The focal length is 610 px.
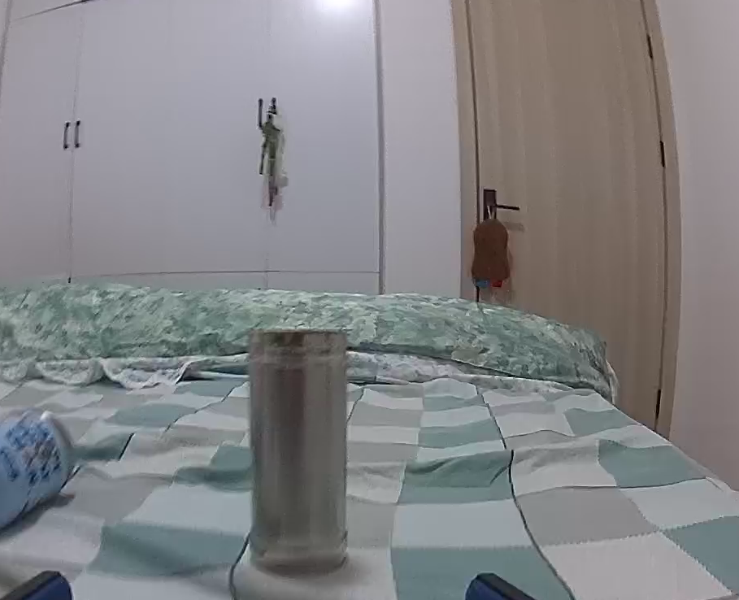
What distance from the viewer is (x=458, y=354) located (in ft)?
3.546

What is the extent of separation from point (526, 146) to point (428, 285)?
68.5 centimetres

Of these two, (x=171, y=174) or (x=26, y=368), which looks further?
(x=171, y=174)

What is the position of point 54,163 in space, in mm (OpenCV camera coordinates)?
(-1324, -658, 2344)

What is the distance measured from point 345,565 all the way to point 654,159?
238.9 centimetres

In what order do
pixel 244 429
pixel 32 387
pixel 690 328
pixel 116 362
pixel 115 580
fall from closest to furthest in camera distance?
pixel 115 580, pixel 244 429, pixel 32 387, pixel 116 362, pixel 690 328

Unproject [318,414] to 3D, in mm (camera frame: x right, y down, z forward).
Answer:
(-30, 67, 349)

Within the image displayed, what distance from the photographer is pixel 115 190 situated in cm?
233.4

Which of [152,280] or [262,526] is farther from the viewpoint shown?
[152,280]

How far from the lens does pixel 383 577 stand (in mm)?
330

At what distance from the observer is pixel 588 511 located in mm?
427

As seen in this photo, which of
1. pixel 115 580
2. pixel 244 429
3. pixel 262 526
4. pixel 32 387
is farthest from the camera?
pixel 32 387

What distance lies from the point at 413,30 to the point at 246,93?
2.348ft

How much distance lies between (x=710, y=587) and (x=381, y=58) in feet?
7.585

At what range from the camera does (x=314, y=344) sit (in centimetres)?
35.3

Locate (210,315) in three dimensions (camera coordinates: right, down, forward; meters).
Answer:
(-0.311, 0.026, 1.170)

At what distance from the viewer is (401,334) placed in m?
1.099

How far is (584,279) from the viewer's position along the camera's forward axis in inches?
89.60

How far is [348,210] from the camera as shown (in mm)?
2299

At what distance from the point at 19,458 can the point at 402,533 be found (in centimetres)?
28.4

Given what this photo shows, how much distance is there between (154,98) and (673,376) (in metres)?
2.389

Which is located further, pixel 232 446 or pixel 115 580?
pixel 232 446

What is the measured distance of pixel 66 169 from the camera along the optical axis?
2342 mm
